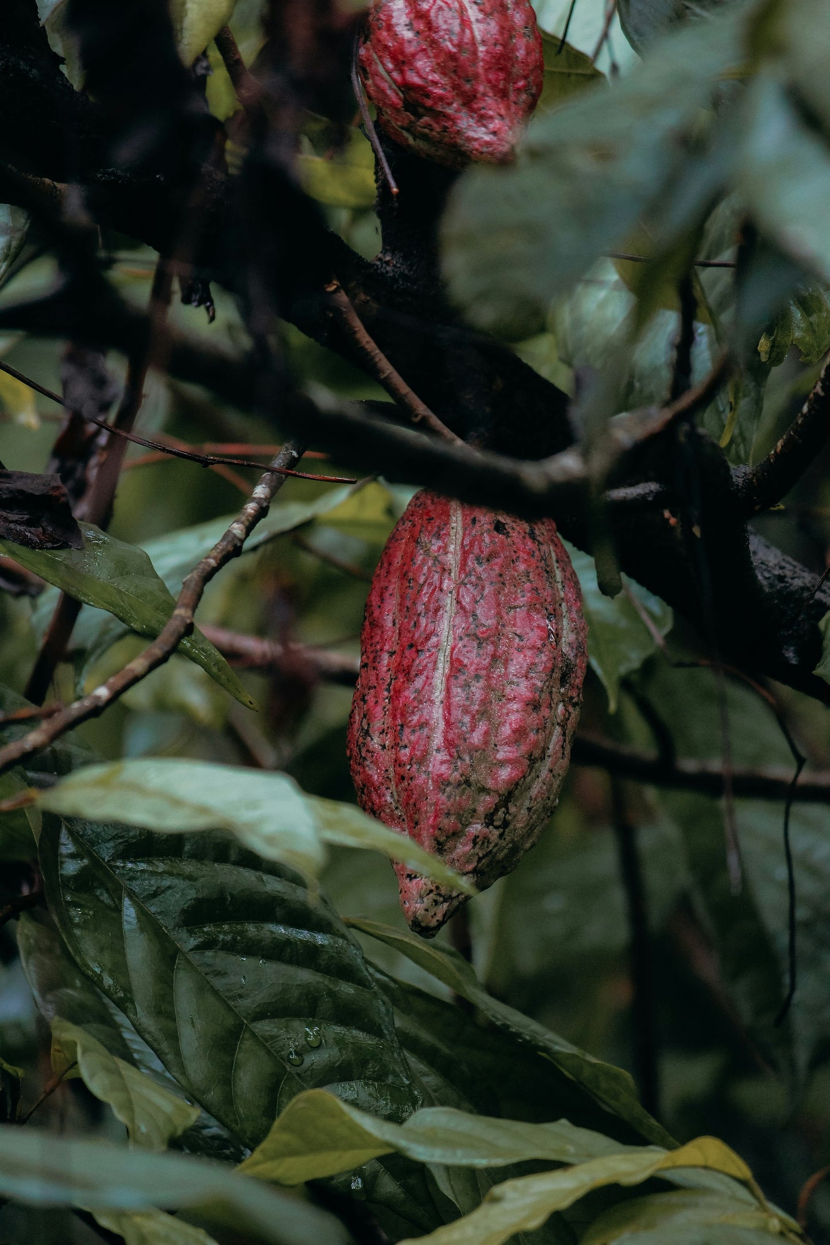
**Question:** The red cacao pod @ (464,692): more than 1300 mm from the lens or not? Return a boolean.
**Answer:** false

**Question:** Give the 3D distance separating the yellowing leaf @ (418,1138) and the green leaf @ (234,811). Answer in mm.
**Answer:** approximately 173 mm

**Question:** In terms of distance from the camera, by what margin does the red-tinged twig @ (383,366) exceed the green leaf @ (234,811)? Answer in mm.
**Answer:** approximately 179 mm

